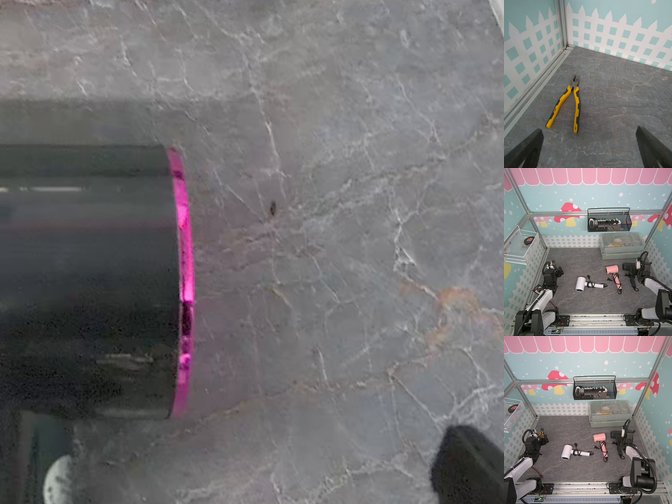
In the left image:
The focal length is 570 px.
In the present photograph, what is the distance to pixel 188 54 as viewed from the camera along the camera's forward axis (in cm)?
24.6

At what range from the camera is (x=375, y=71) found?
274 mm

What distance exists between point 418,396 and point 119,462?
11.2cm

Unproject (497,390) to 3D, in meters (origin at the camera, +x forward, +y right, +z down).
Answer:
(0.242, 0.088, 0.046)

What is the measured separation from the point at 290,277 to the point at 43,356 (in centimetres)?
11.4

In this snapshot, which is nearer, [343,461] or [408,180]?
[343,461]

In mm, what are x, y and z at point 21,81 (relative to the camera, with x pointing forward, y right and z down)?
(218, -97, -67)

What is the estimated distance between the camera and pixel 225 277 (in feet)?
0.726

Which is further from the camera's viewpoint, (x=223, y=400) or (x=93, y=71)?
(x=93, y=71)

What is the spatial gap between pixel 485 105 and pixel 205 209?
15.0cm

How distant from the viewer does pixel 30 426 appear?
143mm

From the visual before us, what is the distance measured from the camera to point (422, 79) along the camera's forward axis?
0.281 meters

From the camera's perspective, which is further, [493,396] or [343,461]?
[493,396]

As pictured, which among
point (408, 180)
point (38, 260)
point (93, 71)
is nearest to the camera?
point (38, 260)

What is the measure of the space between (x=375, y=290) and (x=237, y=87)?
0.320 ft

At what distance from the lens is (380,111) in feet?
0.878

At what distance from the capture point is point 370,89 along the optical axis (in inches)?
10.63

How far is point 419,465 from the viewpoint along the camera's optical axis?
8.79 inches

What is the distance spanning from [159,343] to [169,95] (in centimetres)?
12.6

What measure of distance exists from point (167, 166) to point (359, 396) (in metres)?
0.116

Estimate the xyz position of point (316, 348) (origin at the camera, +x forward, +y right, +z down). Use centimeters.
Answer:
(22.4, 2.1, 3.2)

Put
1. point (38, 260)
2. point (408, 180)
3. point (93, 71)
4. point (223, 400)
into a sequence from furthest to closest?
point (408, 180), point (93, 71), point (223, 400), point (38, 260)

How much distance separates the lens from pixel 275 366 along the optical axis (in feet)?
0.712
